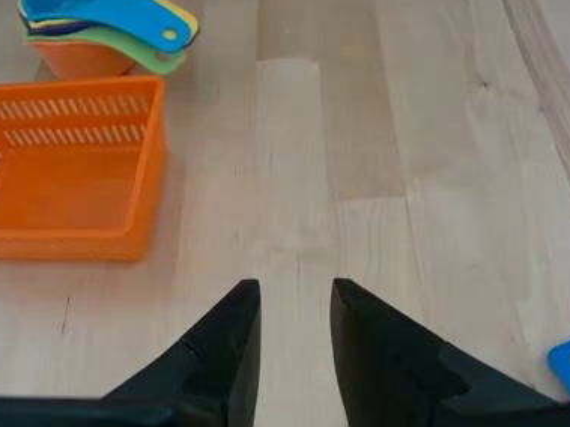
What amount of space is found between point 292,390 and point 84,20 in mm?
274

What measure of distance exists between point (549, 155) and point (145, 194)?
24.7 centimetres

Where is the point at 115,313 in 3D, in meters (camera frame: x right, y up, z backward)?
(-0.101, -0.059, -0.282)

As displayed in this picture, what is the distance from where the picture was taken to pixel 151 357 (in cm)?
26.7

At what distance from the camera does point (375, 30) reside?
38.1 cm

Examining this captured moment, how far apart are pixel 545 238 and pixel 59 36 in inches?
13.31

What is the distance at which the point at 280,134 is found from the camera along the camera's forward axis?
1.110ft

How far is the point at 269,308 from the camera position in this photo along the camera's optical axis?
0.276 meters

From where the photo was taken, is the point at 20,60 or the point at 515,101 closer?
the point at 515,101

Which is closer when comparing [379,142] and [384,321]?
[384,321]

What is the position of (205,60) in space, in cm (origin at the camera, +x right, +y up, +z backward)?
(-6.4, 12.1, -38.2)

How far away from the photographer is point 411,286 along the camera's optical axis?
27.6cm

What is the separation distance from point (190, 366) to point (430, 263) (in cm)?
23.6

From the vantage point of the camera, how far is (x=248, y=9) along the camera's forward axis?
1.341 feet

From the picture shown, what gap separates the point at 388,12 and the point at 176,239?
246mm

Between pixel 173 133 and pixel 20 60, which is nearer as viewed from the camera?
pixel 173 133

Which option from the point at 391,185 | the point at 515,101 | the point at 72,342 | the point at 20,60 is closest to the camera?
the point at 72,342

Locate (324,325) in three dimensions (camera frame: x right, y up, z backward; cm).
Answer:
(2.1, -6.1, -26.9)

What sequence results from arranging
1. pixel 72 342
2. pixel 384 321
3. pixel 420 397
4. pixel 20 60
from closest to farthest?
pixel 420 397
pixel 384 321
pixel 72 342
pixel 20 60

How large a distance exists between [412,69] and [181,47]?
0.165 m

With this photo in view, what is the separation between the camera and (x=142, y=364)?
265 millimetres

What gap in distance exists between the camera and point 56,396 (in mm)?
260

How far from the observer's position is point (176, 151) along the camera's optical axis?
34.0cm
